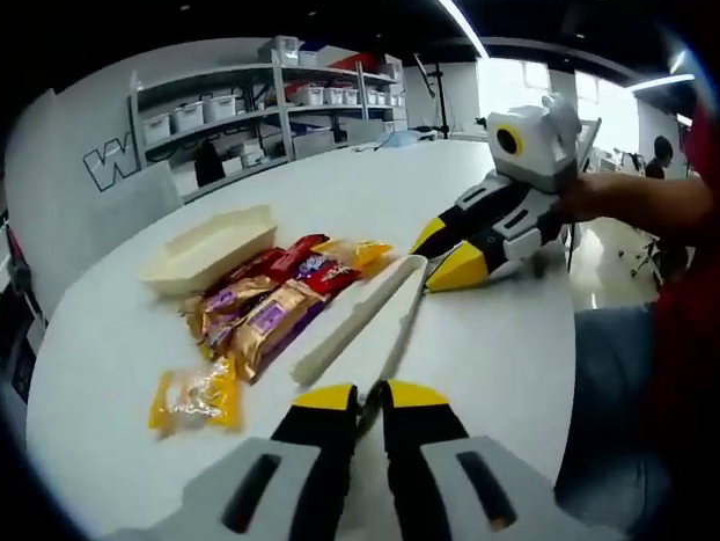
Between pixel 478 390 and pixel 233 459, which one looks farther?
pixel 478 390

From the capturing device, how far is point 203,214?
22.38 inches

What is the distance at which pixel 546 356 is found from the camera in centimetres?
11.4

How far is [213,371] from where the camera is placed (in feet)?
0.422

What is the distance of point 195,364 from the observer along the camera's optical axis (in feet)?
0.473

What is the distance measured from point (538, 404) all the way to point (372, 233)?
0.244m

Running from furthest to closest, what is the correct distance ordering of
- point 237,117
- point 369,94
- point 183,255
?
point 369,94 → point 237,117 → point 183,255

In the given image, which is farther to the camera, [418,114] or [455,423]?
[418,114]

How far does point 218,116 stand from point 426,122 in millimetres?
4063

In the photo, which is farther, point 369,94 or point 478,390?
point 369,94

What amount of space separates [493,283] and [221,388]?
0.705 ft

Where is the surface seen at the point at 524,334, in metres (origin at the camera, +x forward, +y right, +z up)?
(0.133, 0.111, -0.043)

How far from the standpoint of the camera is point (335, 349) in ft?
0.465

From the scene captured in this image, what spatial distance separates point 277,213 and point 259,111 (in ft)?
7.199

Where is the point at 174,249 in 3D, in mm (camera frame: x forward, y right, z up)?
(303, -294, 34)

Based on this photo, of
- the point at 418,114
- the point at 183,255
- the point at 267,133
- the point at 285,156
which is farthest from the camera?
the point at 418,114

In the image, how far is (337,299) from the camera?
19.3cm

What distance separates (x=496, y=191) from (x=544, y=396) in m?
0.173

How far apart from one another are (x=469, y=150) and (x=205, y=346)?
1.220 meters

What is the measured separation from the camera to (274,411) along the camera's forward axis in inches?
4.53

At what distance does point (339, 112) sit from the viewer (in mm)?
2988

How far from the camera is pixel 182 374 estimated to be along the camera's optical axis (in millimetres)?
122

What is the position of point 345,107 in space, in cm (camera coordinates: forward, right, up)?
(266.6, -20.0, 212.7)
